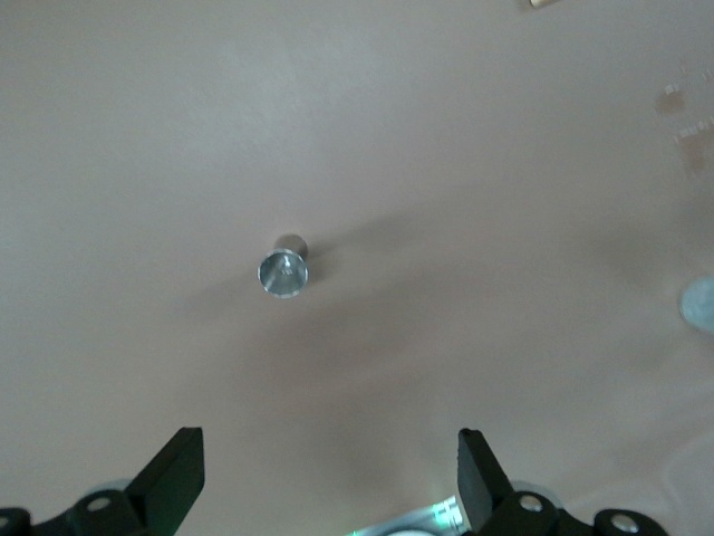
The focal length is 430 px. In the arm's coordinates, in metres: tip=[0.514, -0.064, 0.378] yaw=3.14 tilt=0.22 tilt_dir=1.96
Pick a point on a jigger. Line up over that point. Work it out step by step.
Jigger: at (285, 268)
Where the gripper would land: (325, 234)
Error right in the picture ≈ -0.043 m
Error up in the picture ≈ -0.012 m
Picture right, in the arm's axes = (cos(yaw), sin(yaw)) = (cos(3.14), sin(3.14)) = (-1.000, 0.002)
Picture up, in the arm's axes = (-sin(yaw), cos(yaw)) = (-0.002, -1.000)
Move = error right × picture right + error up × picture up = -0.043 × (-1.000, 0.002) + (-0.012) × (-0.002, -1.000) = (0.043, 0.012) m
New position = tip + move = (0.514, -0.064) + (0.043, 0.012) = (0.557, -0.052) m
Distance to move = √(0.043² + 0.012²) = 0.045 m
Lined up before moving (within 0.02 m)? 0.045 ≥ 0.02, so no
